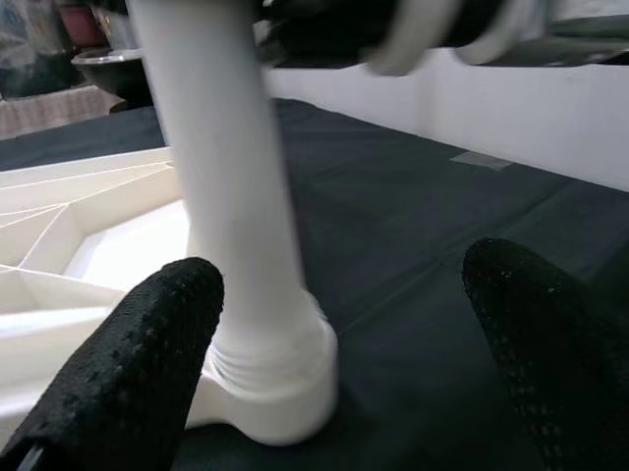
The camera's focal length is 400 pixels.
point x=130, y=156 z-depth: 17.6in
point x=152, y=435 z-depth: 2.5in
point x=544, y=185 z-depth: 15.6in
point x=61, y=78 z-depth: 40.2in
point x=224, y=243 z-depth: 6.0in
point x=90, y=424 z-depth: 2.1in
